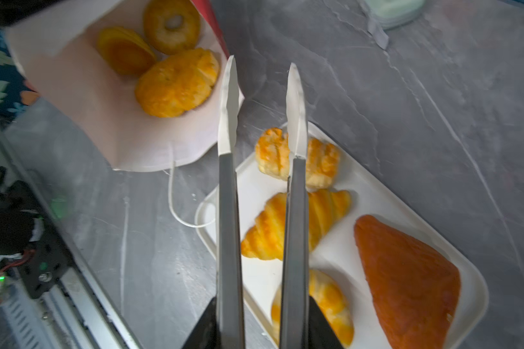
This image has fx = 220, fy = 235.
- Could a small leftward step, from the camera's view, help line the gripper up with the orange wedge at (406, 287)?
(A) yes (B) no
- (B)
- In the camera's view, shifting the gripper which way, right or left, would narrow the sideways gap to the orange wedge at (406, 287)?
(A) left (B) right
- (B)
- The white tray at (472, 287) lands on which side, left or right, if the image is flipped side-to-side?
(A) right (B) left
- (B)
